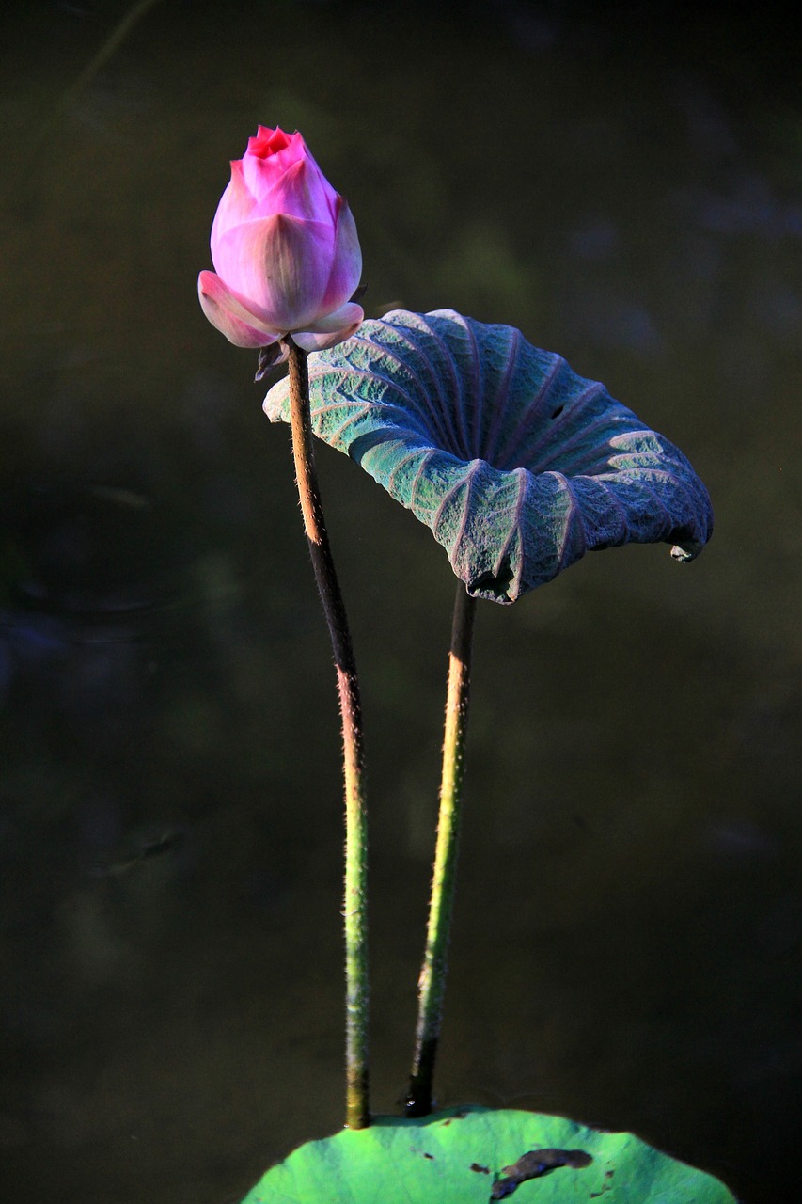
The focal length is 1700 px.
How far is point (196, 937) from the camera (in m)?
1.182
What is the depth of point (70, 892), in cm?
120.1
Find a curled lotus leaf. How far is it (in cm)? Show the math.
Position in the image: (500, 447)
Edges: (312, 364), (706, 541)
Size in the image = sqrt((706 - 312)**2 + (541 - 364)**2) = 432 px
Physical size ~ 22.4 cm
Depth = focal length * physical size / size in the image = 1700 * 22.4 / 432 = 88.1 cm
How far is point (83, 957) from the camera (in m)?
1.169
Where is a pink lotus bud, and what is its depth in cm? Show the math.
Position in the image: (282, 250)
Edges: (275, 130), (284, 356)
Size in the image = sqrt((284 - 275)**2 + (356 - 130)**2) = 226 px
Physical size ~ 10.2 cm
Depth = focal length * physical size / size in the image = 1700 * 10.2 / 226 = 76.7 cm
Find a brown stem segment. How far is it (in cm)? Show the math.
Position in the image: (353, 752)
Edges: (292, 343), (365, 1126)
Size in the image = sqrt((365 - 292)**2 + (1126 - 343)**2) = 786 px
Physical size ~ 41.2 cm
Depth = focal length * physical size / size in the image = 1700 * 41.2 / 786 = 89.1 cm
